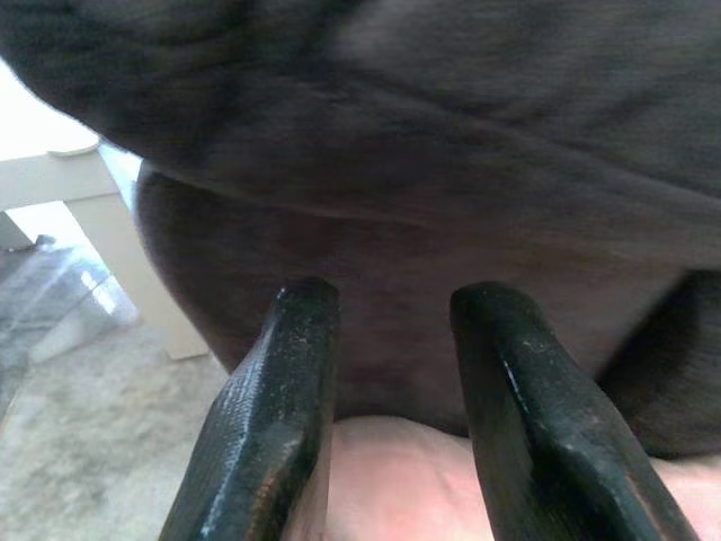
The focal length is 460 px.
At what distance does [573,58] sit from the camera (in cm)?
6.8

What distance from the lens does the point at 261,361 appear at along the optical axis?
65mm

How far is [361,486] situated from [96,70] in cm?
20.0

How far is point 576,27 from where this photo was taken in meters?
0.066

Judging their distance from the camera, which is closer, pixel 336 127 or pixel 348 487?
pixel 336 127

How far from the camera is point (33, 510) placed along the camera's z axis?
1.664 ft

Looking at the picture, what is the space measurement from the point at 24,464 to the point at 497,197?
26.35 inches

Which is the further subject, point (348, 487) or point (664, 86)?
point (348, 487)

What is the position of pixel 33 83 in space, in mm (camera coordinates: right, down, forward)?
(-58, -32, 81)

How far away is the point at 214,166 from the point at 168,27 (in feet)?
0.092

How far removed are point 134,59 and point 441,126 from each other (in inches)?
1.92

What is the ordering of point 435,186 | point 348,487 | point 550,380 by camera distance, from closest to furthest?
point 550,380, point 435,186, point 348,487

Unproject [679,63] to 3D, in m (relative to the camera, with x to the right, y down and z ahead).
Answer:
(0.050, -0.031, 0.070)

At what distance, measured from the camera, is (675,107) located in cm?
7.4

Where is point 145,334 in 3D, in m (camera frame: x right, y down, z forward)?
(-0.310, 0.100, 0.656)

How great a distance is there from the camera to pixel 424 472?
22.3cm

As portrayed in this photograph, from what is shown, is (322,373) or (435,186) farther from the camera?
(435,186)

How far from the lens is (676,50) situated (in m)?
0.069

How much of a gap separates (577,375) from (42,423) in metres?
0.692

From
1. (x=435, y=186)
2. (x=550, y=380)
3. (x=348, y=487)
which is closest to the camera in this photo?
(x=550, y=380)

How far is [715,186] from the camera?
0.085 metres

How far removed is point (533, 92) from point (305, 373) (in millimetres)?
55

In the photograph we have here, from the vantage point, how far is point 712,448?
0.829 ft
